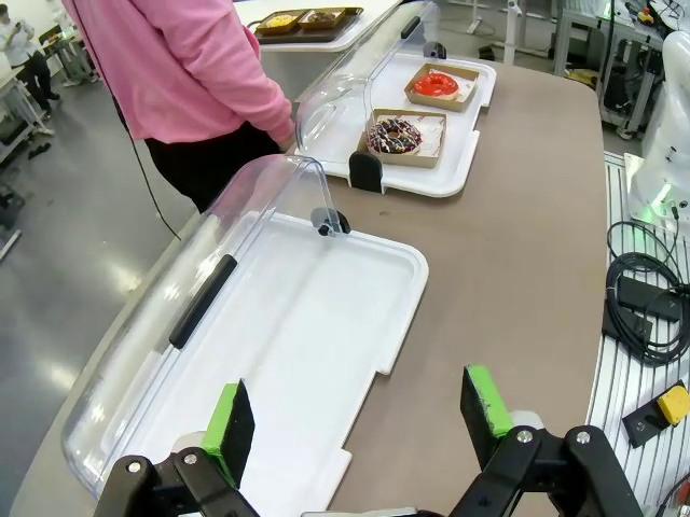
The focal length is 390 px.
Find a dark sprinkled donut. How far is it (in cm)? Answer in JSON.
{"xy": [394, 137], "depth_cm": 64.8}
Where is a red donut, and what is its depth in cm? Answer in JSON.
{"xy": [435, 85], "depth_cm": 73.8}
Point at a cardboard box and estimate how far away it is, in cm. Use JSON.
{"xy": [466, 75], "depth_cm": 77.9}
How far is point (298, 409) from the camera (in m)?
0.442
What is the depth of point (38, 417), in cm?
139.7
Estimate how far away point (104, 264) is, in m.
1.911
